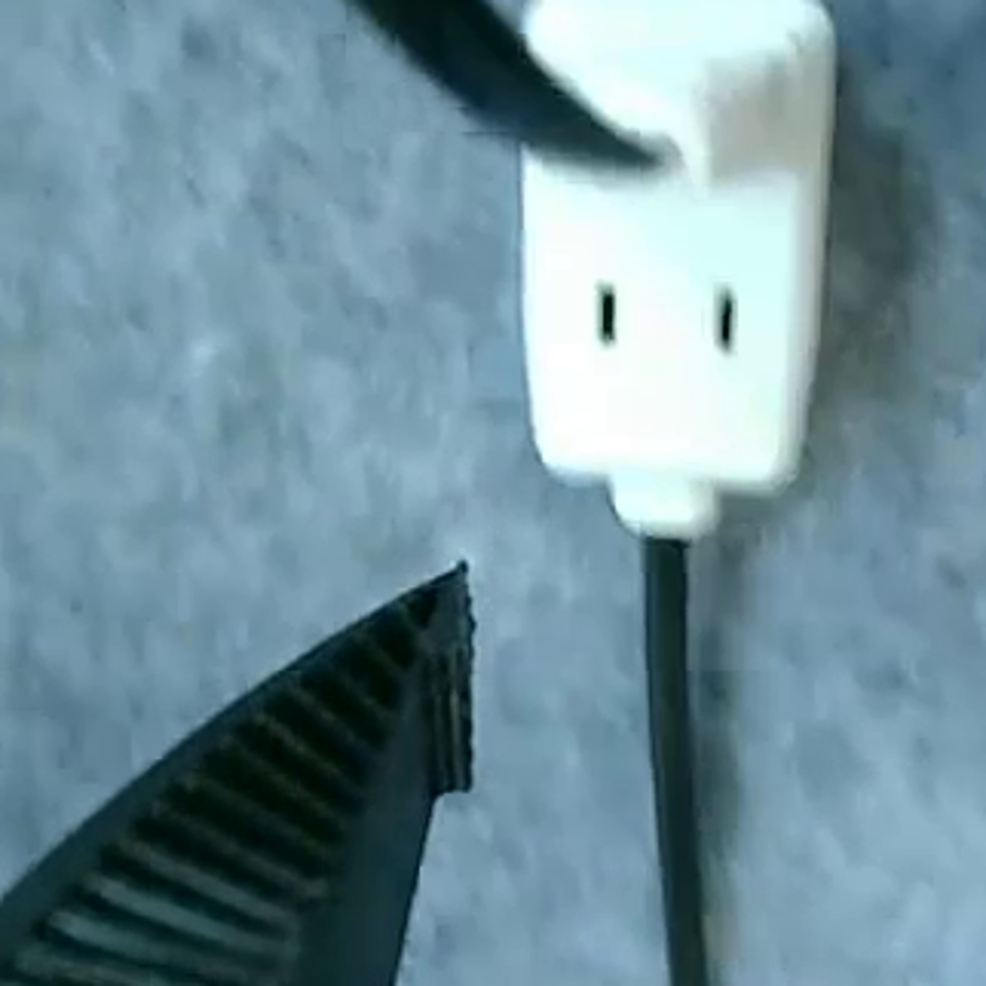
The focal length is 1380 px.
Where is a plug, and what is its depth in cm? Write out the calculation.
Location: (675, 274)
Edge pixels: (523, 256), (820, 262)
Size in pixels = √((820 - 523)² + (262 - 256)²) = 297 px
Actual size ≈ 2.9 cm
Distance from the camera = focal length × actual size / size in pixels = 1380 × 2.9 / 297 = 13.5 cm
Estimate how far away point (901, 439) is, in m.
0.162
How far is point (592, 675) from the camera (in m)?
0.177
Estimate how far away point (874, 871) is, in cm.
18.1
